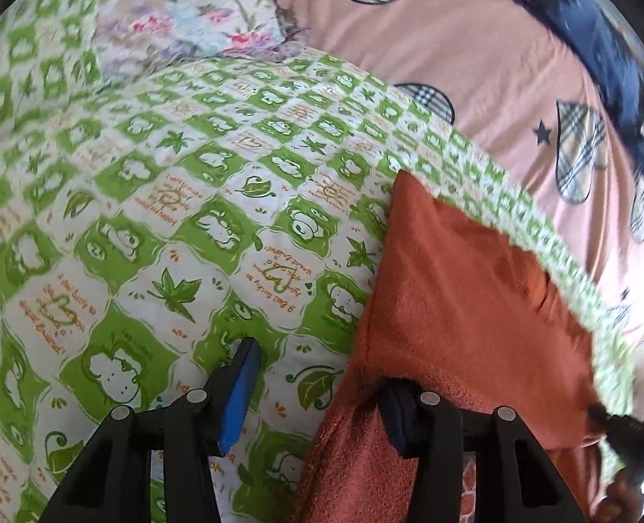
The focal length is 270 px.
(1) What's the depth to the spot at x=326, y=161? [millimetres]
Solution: 229 millimetres, roughly.
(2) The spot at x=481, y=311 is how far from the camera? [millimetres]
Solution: 178 millimetres.
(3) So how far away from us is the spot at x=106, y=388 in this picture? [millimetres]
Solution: 69 millimetres, roughly.
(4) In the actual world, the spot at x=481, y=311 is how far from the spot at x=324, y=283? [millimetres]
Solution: approx 126 millimetres
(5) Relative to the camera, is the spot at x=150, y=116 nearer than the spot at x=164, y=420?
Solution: no
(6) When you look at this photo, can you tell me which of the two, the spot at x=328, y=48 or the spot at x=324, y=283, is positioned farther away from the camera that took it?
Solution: the spot at x=328, y=48
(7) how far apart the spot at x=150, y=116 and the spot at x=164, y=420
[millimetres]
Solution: Somewhere around 231 millimetres.
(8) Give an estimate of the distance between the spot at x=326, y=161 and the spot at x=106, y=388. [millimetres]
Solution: ~226 millimetres
